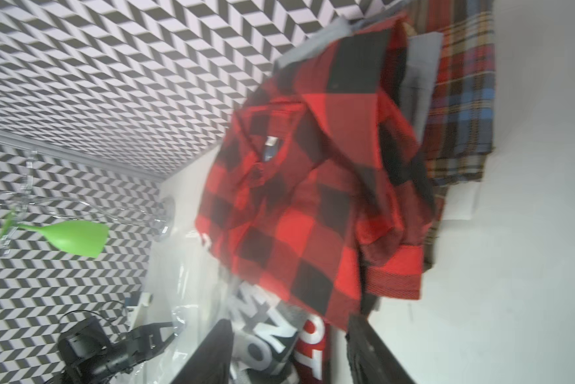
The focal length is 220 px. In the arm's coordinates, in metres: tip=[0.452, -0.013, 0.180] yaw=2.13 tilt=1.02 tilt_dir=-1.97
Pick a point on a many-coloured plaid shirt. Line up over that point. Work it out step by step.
Many-coloured plaid shirt: at (313, 211)
Where the gripper would land: (396, 296)
Error right in the image ~ -0.028 m
Error up in the image ~ 0.066 m
Image right, in the arm's axes = (cos(yaw), sin(yaw)) = (cos(2.13), sin(2.13)) = (-0.531, 0.848)
Image up, in the arm's axes = (-sin(yaw), cos(yaw)) = (-0.848, -0.531)
Move = error right * image right + error up * image up = -0.028 * (-0.531, 0.848) + 0.066 * (-0.848, -0.531) = (-0.041, -0.059) m
New position = tip + move = (0.452, -0.013) + (-0.041, -0.059) = (0.411, -0.072) m
Length of the move = sqrt((-0.041)**2 + (-0.059)**2) = 0.072 m
Already lined up (within 0.02 m)? 0.072 >= 0.02, so no
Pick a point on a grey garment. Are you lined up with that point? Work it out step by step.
Grey garment: at (424, 45)
Where the gripper would land: (396, 296)
Error right in the image ~ 0.067 m
Error up in the image ~ 0.177 m
Image right, in the arm's axes = (cos(yaw), sin(yaw)) = (cos(2.13), sin(2.13)) = (-0.531, 0.848)
Image up, in the arm's axes = (-sin(yaw), cos(yaw)) = (-0.848, -0.531)
Move = error right * image right + error up * image up = 0.067 * (-0.531, 0.848) + 0.177 * (-0.848, -0.531) = (-0.186, -0.037) m
New position = tip + move = (0.452, -0.013) + (-0.186, -0.037) = (0.266, -0.050) m
Length of the move = sqrt((-0.186)**2 + (-0.037)**2) = 0.190 m
Lined up (within 0.02 m)? 0.190 >= 0.02, so no
